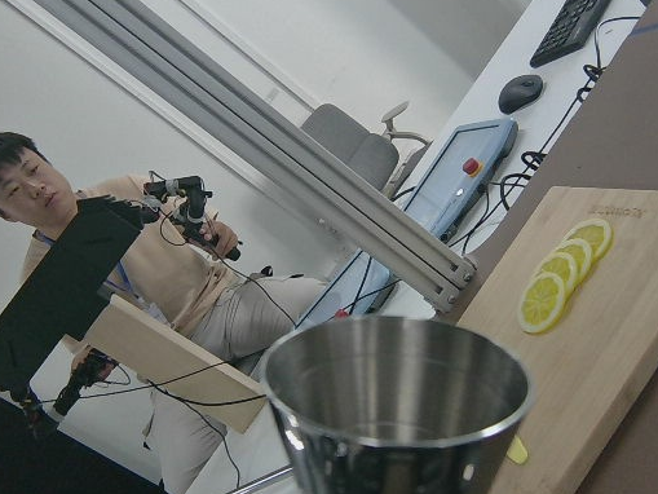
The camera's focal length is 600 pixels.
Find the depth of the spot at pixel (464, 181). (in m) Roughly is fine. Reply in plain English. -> The estimated depth of the spot at pixel (464, 181) from the camera is 1.08m.
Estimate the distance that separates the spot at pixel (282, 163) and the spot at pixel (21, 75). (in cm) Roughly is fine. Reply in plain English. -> Going straight from the spot at pixel (282, 163) to the spot at pixel (21, 75) covers 208cm.
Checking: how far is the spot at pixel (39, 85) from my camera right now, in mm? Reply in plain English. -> From the viewpoint of this photo, the spot at pixel (39, 85) is 2318mm away.
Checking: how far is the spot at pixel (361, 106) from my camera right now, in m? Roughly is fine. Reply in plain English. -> From the viewpoint of this photo, the spot at pixel (361, 106) is 2.71m away.
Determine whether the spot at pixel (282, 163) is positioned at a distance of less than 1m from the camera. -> yes
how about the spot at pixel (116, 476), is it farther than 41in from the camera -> yes
